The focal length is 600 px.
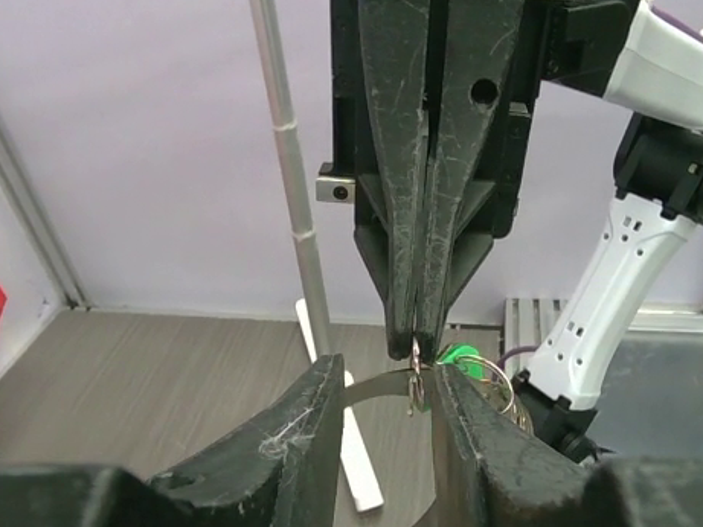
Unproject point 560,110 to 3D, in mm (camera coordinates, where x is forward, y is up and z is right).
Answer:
(699, 181, 247)

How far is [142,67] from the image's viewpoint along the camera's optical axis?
778mm

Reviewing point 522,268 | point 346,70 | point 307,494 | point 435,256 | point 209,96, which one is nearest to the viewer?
point 307,494

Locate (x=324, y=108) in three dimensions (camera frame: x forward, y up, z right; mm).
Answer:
(752, 190, -33)

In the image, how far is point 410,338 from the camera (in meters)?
0.165

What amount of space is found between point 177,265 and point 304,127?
0.330 meters

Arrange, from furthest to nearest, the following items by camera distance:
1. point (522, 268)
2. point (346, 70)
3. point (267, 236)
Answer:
point (267, 236) > point (522, 268) > point (346, 70)

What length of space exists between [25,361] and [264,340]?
0.355 m

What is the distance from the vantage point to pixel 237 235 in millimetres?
895

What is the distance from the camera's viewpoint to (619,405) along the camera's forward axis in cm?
69.0

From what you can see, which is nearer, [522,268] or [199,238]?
[522,268]

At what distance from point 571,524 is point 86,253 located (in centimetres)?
103.6

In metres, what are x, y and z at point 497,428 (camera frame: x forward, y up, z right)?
(0.095, -0.027, 0.024)

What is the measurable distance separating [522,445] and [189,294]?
0.941 m

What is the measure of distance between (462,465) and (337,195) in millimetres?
164

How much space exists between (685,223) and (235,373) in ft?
1.921

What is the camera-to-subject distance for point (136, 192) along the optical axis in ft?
2.920

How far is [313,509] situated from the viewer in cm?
9.3

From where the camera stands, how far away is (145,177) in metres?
0.871

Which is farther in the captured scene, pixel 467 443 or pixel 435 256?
pixel 435 256

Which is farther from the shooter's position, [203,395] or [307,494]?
[203,395]

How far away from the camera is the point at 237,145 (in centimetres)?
81.2

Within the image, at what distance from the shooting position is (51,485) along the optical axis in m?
0.035
